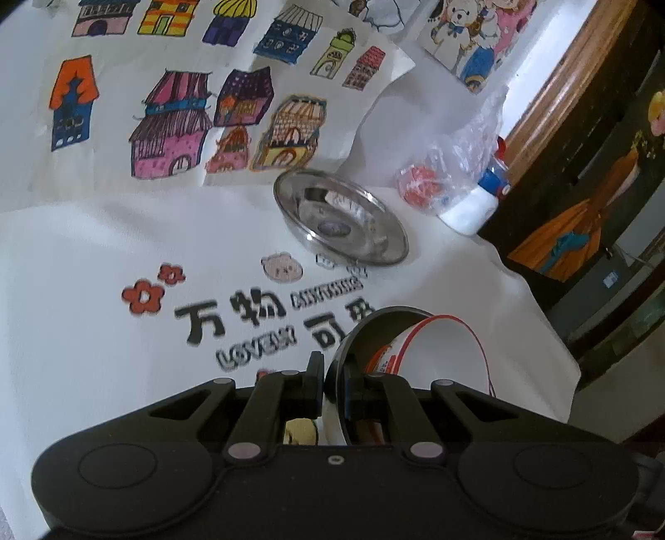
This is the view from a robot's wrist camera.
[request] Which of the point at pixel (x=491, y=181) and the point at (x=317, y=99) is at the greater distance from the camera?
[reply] point at pixel (x=491, y=181)
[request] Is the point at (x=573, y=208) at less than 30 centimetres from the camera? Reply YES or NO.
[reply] NO.
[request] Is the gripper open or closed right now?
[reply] Nearly closed, with a small gap
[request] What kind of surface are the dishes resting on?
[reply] A white covering printed with words and flowers
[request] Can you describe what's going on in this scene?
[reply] A black gripper reaches over a white, printed surface with metal dishes and a white bowl with a red rim on it. Colorful drawings of little buildings hang behind, and a plastic bag and a bottle sit off to the right. A dark wooden door decorated with a figure in an orange dress is at the right edge.
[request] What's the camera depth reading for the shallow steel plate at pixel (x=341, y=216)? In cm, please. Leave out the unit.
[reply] 36.5
